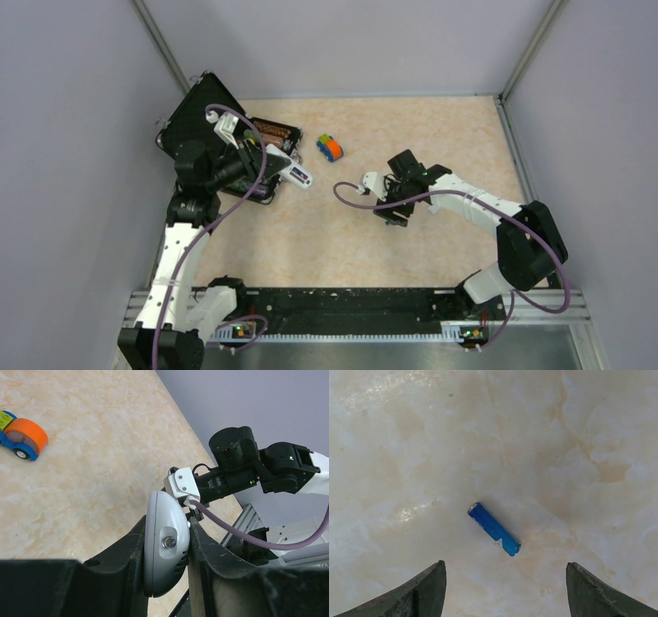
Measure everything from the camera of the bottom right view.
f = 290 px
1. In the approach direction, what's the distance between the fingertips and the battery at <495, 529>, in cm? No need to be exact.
4cm.
